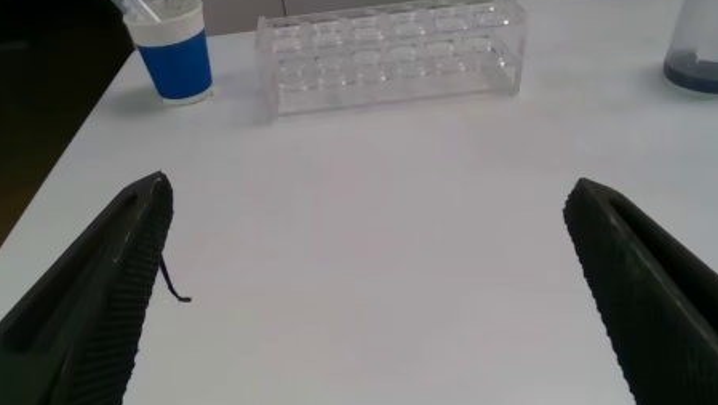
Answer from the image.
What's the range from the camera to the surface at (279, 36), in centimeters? The range from the camera to the surface at (279, 36) is 48.8 centimeters.
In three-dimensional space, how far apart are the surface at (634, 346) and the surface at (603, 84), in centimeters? The straight-line distance between the surface at (634, 346) and the surface at (603, 84) is 45.6 centimeters.
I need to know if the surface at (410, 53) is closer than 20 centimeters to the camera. No
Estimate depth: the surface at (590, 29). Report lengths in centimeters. Measured from the camera, the surface at (590, 29) is 58.8 centimeters away.
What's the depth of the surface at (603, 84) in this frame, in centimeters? From the viewpoint of this photo, the surface at (603, 84) is 49.5 centimeters away.
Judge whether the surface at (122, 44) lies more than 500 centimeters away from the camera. No
